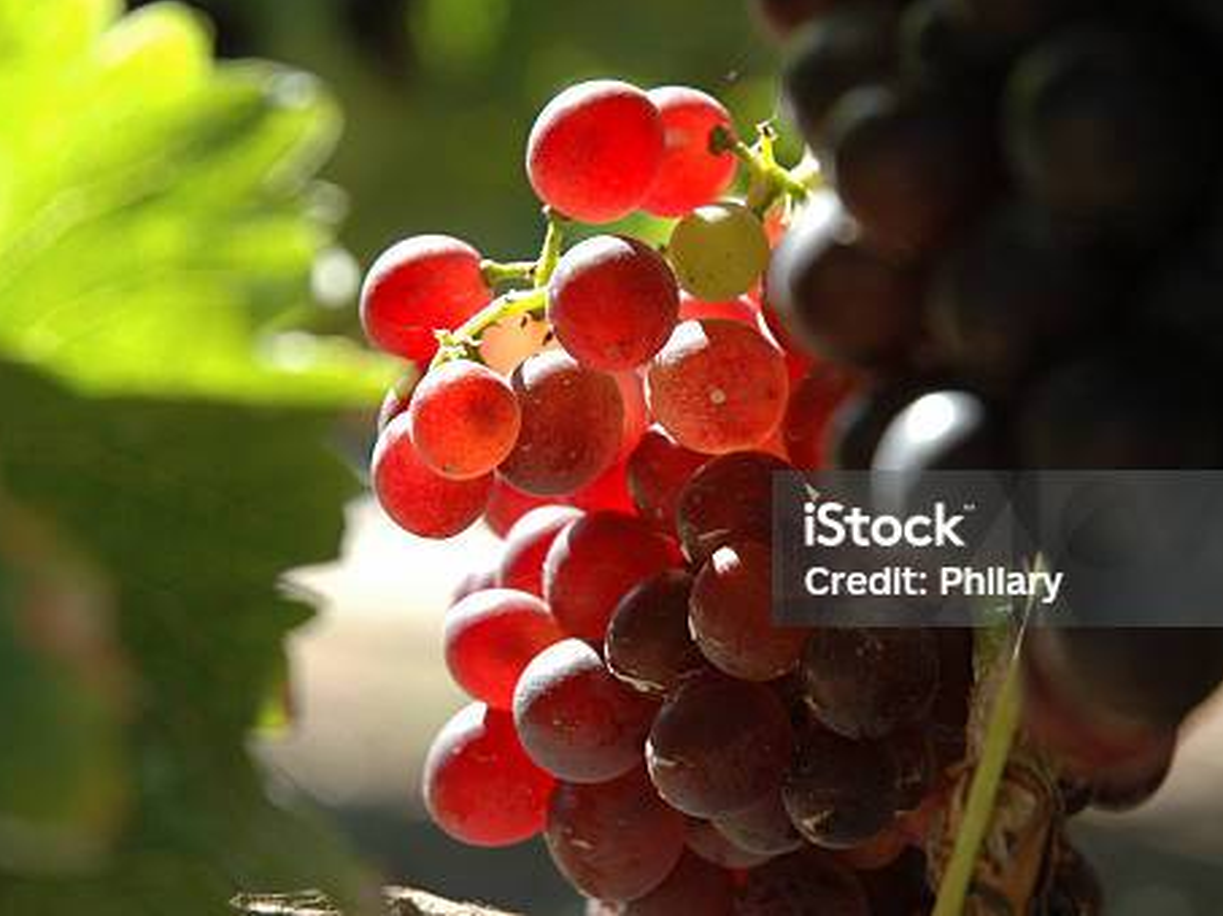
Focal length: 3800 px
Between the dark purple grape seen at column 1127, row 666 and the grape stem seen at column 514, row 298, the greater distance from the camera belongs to the grape stem.
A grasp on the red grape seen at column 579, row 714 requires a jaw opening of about 1.8 centimeters.
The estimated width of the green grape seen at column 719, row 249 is 1.2 centimeters.
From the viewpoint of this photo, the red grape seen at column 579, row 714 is 46.6 centimeters away.
